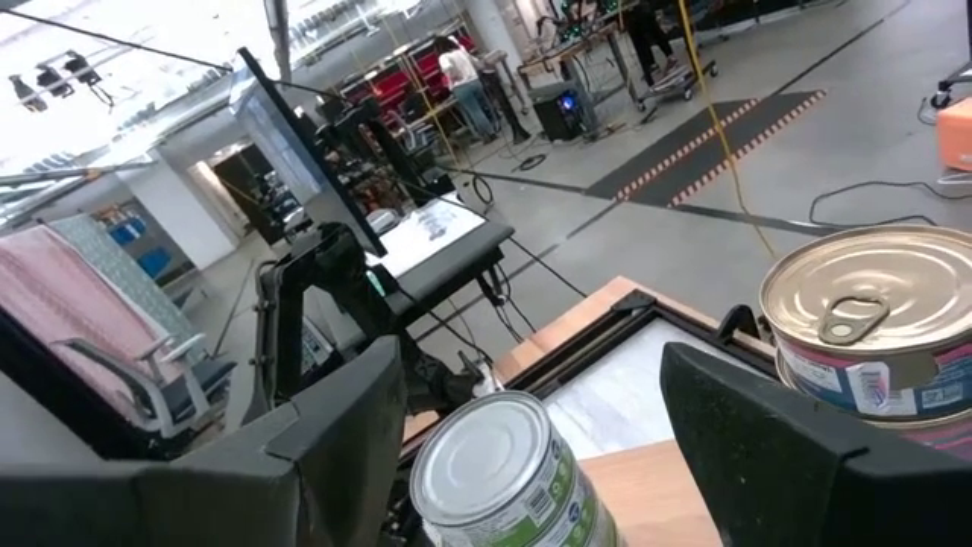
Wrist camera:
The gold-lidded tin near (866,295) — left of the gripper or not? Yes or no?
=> no
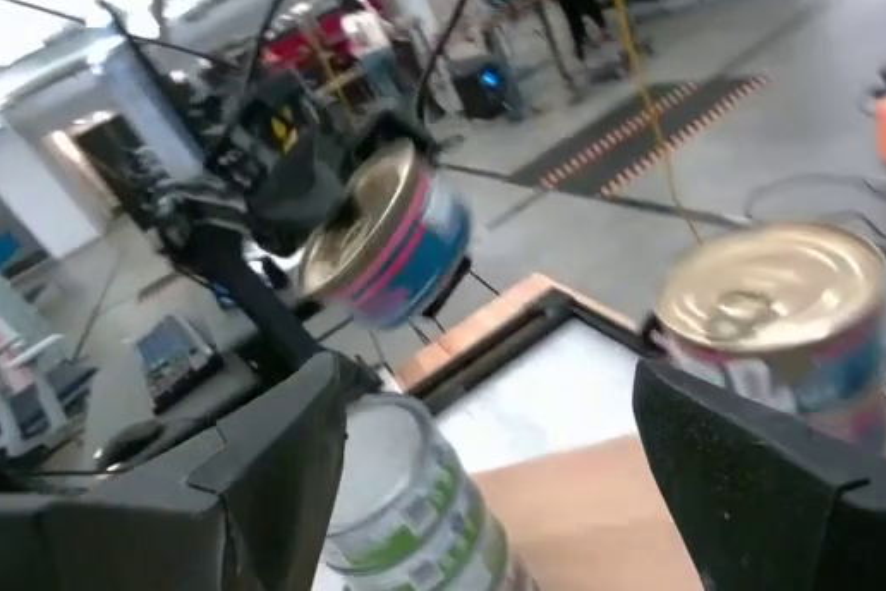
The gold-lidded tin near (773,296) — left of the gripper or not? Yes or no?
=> no
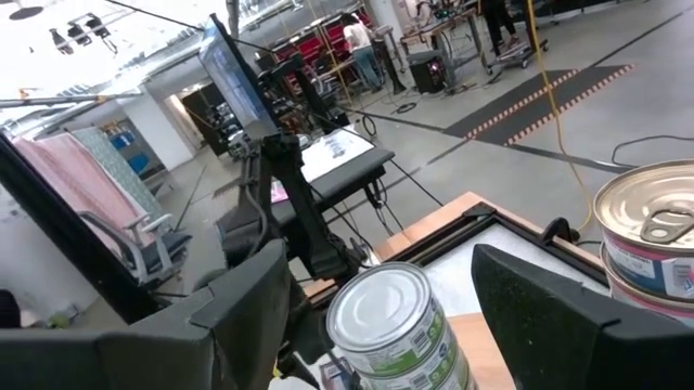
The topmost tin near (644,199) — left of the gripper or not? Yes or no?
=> no
